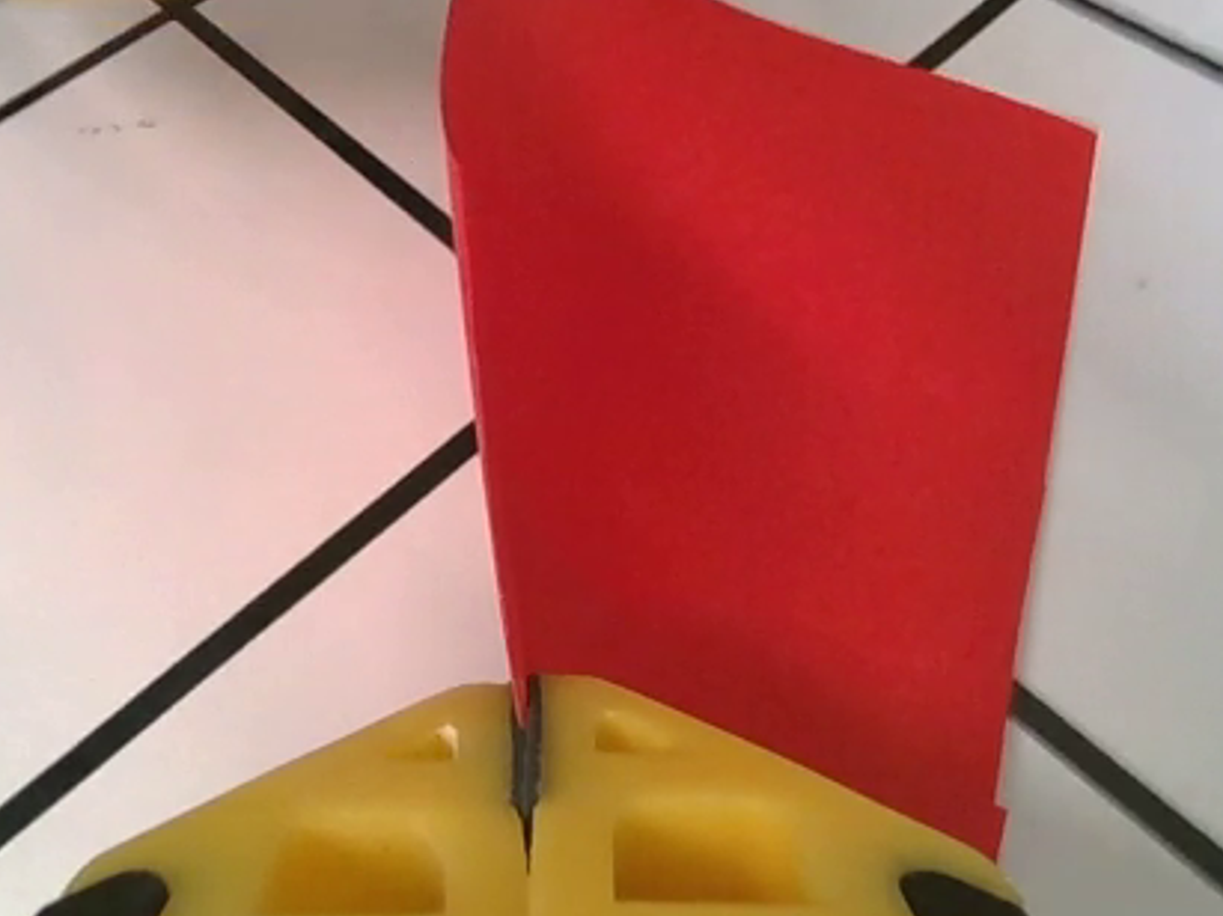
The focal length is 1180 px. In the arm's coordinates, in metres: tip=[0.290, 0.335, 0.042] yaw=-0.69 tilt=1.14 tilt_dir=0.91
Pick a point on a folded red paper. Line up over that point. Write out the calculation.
Folded red paper: at (775, 397)
Where the gripper would land: (553, 857)
Error right in the picture ≈ 0.028 m
Error up in the picture ≈ 0.051 m
Picture right, in the arm's axes = (cos(yaw), sin(yaw)) = (cos(-0.69), sin(-0.69)) = (0.771, -0.637)
Picture up, in the arm's axes = (-sin(yaw), cos(yaw)) = (0.637, 0.771)
Move = error right × picture right + error up × picture up = 0.028 × (0.771, -0.637) + 0.051 × (0.637, 0.771) = (0.054, 0.021) m
Goal = tip + move = (0.290, 0.335) + (0.054, 0.021) = (0.344, 0.356) m
Distance to move = √(0.054² + 0.021²) = 0.058 m
Lined up already (within 0.02 m)? 0.058 ≥ 0.02, so no
